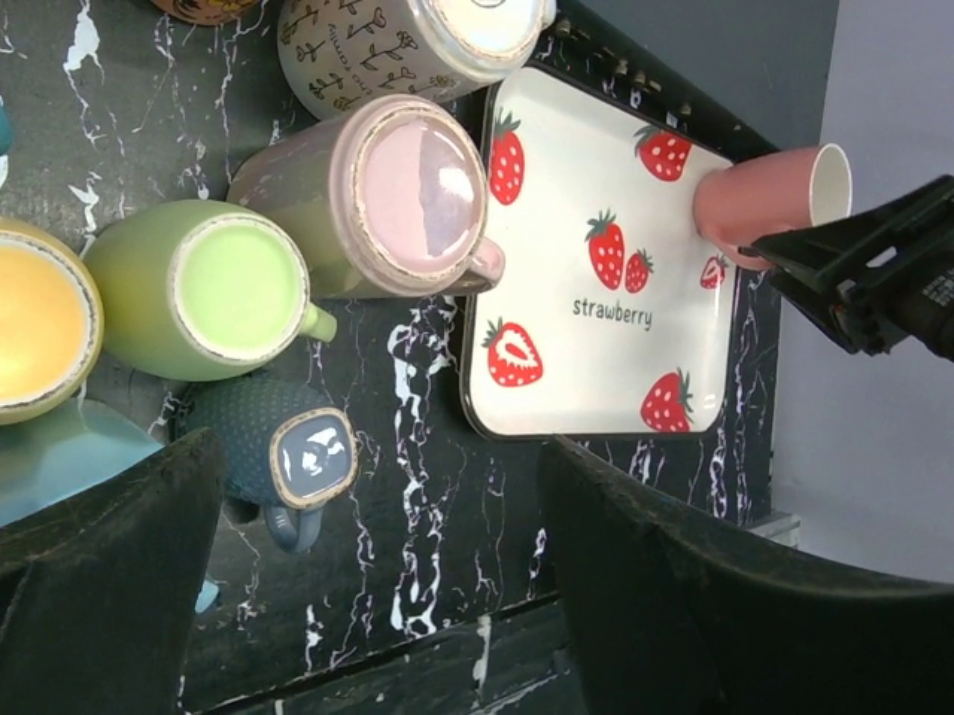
Would a rightward sideways sweep of the gripper, in the camera's view, be the direction that could clip the green mug at pixel (216, 291)? Answer in JSON. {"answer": "no"}
Scanning this photo from top to bottom, which do you reach first, the dark blue mug at pixel (306, 455) or the green mug at pixel (216, 291)? Answer in JSON. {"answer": "the green mug"}
In pixel coordinates where y counts downward from the top row, which of the dark blue mug at pixel (306, 455) or the green mug at pixel (216, 291) has the larger y value? Answer in JSON. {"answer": "the dark blue mug"}
Compared with panning right, does panning the camera left carry more or less chance of the dark blue mug at pixel (306, 455) blocking the middle of the view? Answer in JSON. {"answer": "more"}
